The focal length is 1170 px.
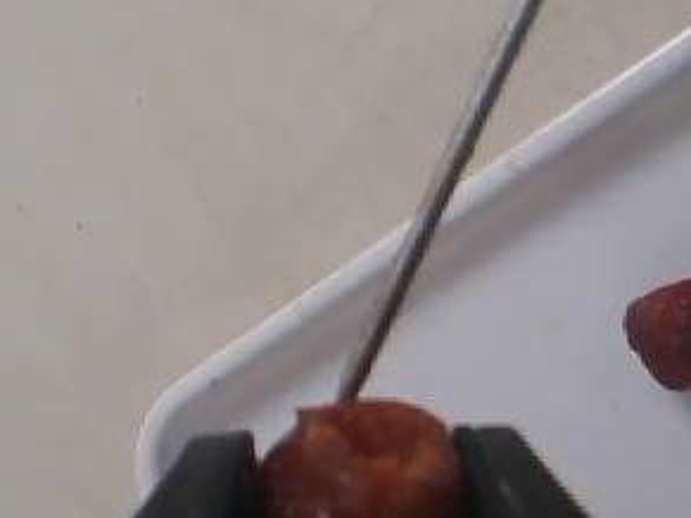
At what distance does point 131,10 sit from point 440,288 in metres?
0.116

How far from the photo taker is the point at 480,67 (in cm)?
29.1

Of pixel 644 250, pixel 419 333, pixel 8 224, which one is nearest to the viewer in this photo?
pixel 644 250

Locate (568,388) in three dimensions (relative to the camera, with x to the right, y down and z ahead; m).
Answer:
(0.056, 0.032, 0.295)

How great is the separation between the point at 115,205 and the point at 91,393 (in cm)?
5.8

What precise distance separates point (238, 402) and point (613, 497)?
10.4cm

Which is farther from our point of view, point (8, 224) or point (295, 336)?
point (8, 224)

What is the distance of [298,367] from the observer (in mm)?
321

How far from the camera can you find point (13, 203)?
1.144 ft

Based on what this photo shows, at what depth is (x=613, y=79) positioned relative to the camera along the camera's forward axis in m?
0.279

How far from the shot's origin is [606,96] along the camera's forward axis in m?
0.273

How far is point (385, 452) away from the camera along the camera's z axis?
0.351ft

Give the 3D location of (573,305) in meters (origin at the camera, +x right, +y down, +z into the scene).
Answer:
(0.056, 0.011, 0.291)

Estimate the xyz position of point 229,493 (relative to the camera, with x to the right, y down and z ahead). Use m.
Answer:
(-0.010, 0.020, 0.102)

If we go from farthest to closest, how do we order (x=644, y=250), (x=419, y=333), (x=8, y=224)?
(x=8, y=224)
(x=419, y=333)
(x=644, y=250)

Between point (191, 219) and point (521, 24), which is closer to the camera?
point (521, 24)

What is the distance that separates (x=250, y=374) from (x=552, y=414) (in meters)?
0.083

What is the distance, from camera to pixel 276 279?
32.1 cm

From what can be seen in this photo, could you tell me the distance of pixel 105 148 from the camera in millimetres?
334

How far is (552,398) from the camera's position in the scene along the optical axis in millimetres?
297

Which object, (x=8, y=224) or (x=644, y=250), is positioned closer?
(x=644, y=250)

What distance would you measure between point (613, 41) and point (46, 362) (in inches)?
7.51

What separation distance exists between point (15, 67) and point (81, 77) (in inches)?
0.90
